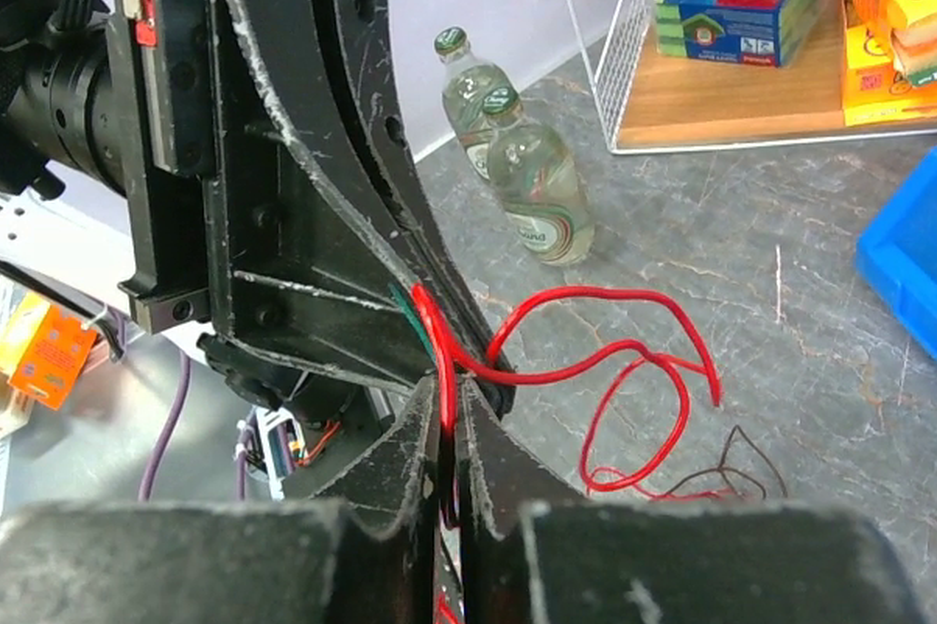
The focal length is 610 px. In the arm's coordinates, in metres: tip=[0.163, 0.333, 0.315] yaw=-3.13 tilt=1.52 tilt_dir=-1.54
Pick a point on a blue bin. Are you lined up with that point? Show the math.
Blue bin: at (905, 254)
Spot straight below the gripper: (644, 611)
Gap right in the picture ≈ 0.206 m
Gap up in the picture ≈ 0.181 m
Picture right, in the arm's axes = (cos(yaw), sin(yaw)) = (cos(-3.13), sin(-3.13)) = (-1.000, -0.012)
Picture up, in the arm's axes = (-sin(yaw), cos(yaw)) = (0.012, -1.000)
Move = gap right × picture right + gap up × picture up = 0.206 × (-1.000, -0.012) + 0.181 × (0.012, -1.000) = (-0.204, -0.183) m
New position = tip + move = (0.163, 0.333) + (-0.204, -0.183) = (-0.041, 0.150) m
Distance to move = √((-0.204)² + (-0.183)²) = 0.274 m
Lined up (within 0.02 m)? 0.274 ≥ 0.02, so no
